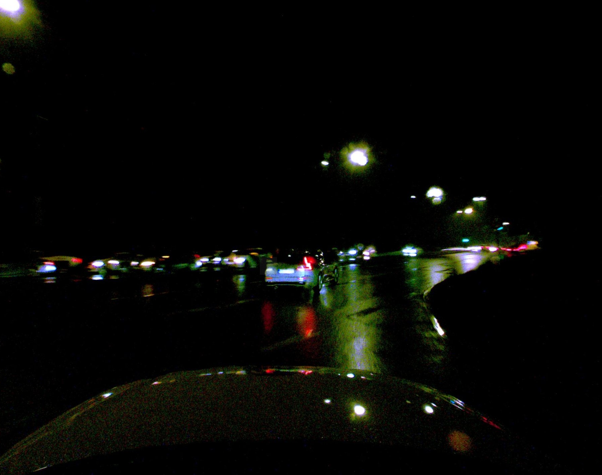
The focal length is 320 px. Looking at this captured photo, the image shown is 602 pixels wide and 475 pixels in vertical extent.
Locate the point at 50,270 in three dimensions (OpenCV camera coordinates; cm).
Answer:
(-1526, 200, 1815)

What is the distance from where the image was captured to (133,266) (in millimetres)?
17013

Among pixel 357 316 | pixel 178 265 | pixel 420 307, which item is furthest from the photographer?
pixel 178 265

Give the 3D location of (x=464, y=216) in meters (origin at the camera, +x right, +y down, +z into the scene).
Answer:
(8.69, -1.08, 18.60)

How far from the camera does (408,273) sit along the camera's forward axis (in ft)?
58.2

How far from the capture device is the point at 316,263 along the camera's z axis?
1069 cm

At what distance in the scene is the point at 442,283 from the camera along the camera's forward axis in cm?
1114

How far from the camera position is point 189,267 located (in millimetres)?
18900

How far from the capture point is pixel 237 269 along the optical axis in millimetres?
19095

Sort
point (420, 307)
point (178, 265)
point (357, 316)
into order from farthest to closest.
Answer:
1. point (178, 265)
2. point (420, 307)
3. point (357, 316)

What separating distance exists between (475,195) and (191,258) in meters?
16.1

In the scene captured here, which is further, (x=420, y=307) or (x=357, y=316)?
(x=420, y=307)

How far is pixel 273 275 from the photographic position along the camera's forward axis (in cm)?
1005

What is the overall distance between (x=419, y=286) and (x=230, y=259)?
13.6 metres

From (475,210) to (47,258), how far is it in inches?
972

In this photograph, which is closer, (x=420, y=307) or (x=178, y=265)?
(x=420, y=307)

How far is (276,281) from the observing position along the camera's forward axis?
9.92 meters

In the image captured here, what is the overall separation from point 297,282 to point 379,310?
2742 mm

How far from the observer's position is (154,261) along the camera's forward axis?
17.0m

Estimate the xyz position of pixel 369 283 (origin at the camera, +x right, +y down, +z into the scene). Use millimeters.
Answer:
(2643, 1785, 13118)

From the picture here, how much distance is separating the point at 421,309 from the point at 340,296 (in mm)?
2386

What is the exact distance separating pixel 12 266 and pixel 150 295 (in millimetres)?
13274
